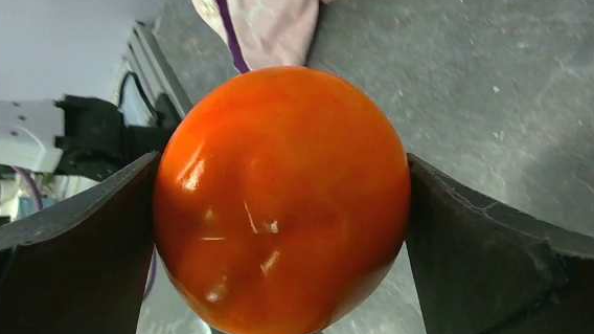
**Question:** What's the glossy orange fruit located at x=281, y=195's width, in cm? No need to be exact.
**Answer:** about 8 centimeters

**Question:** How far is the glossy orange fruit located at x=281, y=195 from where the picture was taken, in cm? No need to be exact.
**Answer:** about 10 centimeters

